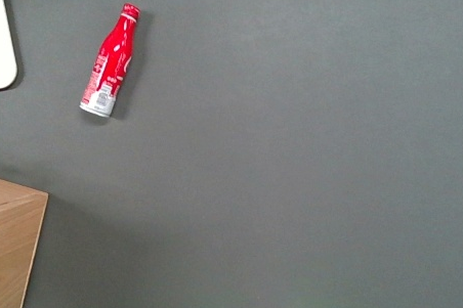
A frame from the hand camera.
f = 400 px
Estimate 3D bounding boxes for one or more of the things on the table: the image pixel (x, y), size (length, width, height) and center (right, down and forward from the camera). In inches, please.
- red bottle: [115, 54], [7.3, 2.0, 1.7], [-7.7, -6.1, 26.2] in

